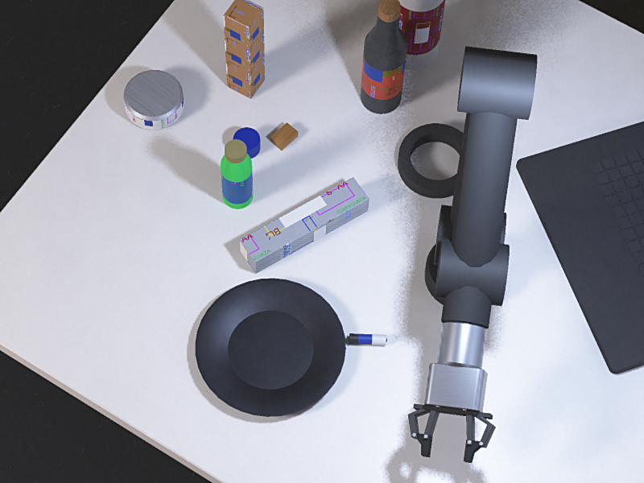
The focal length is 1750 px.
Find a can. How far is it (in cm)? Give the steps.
Location: (154, 100)
Endpoints: (154, 70), (154, 130)
Span in the image = 130 − 70 = 60 px
Actual span ≈ 8.8 cm
Distance from the camera = focal length × actual span / span in the image = 1750 × 8.8 / 60 = 256.7 cm
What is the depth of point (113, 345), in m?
2.367
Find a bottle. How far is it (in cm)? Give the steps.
Location: (237, 175)
Endpoints: (221, 174), (252, 174)
Span in the image = 252 − 221 = 31 px
Actual span ≈ 4.2 cm
Distance from the camera = focal length × actual span / span in the image = 1750 × 4.2 / 31 = 237.1 cm
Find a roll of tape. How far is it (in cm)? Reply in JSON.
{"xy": [418, 140], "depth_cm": 249.7}
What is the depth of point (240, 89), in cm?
254.0
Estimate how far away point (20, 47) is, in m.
3.673
